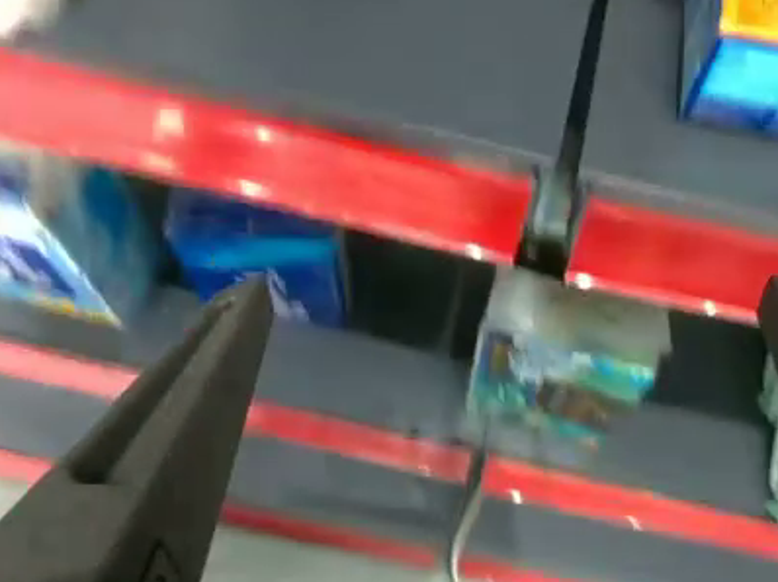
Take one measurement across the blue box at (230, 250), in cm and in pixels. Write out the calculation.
Physical size ≈ 15.6 cm
Opposite edges: (167, 237), (341, 275)
Size in pixels = √((341 - 167)² + (275 - 237)²) = 178 px
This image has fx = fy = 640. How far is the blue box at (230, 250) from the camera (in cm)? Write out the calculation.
Distance from the camera = focal length × physical size / size in pixels = 640 × 15.6 / 178 = 56.1 cm
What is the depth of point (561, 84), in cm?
29.1
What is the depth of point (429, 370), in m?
0.684
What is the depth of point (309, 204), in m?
0.279
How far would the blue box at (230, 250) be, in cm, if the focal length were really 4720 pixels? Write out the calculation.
Distance from the camera = focal length × physical size / size in pixels = 4720 × 15.6 / 178 = 413.7 cm
